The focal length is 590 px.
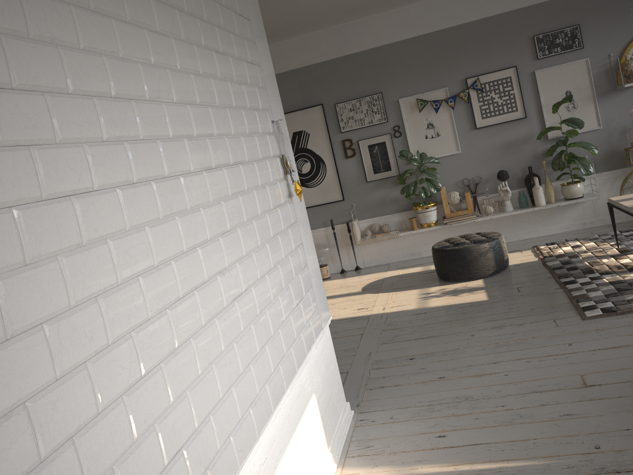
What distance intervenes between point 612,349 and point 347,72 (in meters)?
4.63

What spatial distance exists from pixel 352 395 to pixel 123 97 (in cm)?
265

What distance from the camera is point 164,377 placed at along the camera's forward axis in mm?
1583

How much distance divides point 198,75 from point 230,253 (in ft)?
2.23

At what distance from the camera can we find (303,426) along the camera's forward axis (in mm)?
2682

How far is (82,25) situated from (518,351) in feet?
10.8

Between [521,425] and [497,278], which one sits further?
[497,278]

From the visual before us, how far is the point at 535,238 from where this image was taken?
6930 mm

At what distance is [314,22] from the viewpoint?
657 centimetres

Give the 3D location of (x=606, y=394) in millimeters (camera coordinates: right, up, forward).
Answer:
(1477, -800, 3080)

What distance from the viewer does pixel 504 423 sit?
3030mm

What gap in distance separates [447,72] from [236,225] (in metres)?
5.30

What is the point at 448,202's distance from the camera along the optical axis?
6898mm

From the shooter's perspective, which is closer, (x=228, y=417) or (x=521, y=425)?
(x=228, y=417)

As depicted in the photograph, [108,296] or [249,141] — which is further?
[249,141]

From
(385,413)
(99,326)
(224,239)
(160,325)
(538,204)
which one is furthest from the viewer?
(538,204)

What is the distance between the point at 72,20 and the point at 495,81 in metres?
6.08

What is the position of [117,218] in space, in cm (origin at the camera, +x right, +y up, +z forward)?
(-51, 5, 149)

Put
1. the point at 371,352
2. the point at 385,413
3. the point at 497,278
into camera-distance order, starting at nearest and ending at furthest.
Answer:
the point at 385,413 < the point at 371,352 < the point at 497,278

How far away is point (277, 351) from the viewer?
2.45 m

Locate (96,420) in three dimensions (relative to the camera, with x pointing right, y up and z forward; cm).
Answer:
(-48, -39, 129)

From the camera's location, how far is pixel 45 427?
1137 millimetres

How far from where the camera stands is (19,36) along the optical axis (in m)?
1.25
